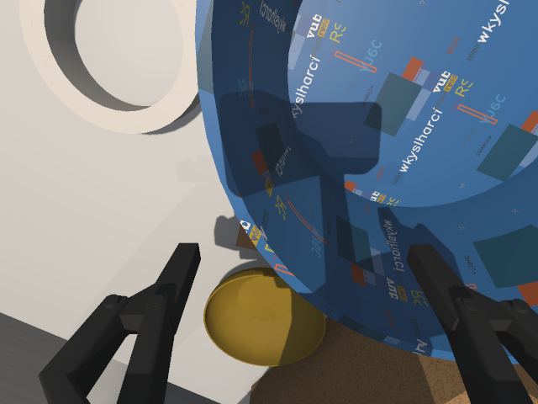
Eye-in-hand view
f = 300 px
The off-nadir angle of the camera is 25 deg.
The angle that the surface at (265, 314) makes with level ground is 0 deg.
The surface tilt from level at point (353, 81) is 0 deg.
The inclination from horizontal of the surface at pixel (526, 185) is 78 deg.
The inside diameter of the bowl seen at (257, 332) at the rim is 92 mm.
